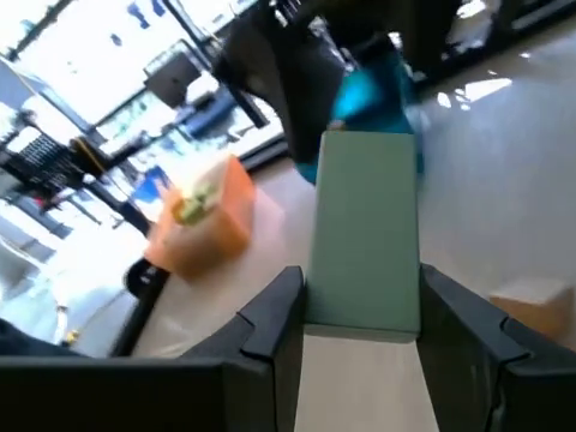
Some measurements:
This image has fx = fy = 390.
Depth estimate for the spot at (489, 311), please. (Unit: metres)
0.074
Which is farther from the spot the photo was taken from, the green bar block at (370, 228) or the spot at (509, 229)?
spot at (509, 229)
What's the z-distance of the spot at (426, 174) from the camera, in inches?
14.8
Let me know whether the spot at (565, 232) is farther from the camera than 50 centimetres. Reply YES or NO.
NO.
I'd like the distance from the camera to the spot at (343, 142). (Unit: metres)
0.115
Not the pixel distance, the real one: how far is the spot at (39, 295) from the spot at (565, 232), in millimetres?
4267
